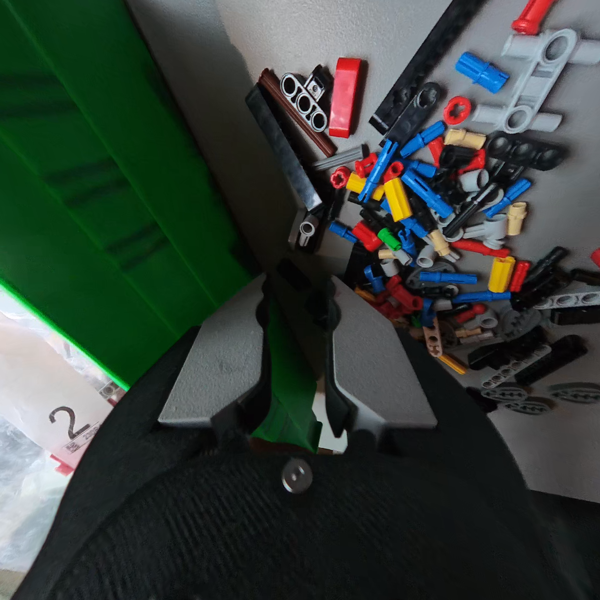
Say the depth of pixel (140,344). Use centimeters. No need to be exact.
Roughly 9 cm.

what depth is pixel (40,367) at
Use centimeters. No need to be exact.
Roughly 14 cm.

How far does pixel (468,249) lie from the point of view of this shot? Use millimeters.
Roughly 113 mm.

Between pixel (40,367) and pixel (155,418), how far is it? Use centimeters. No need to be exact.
Roughly 13 cm.

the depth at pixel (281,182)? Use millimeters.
Roughly 128 mm.

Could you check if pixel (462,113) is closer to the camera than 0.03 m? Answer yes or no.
No.

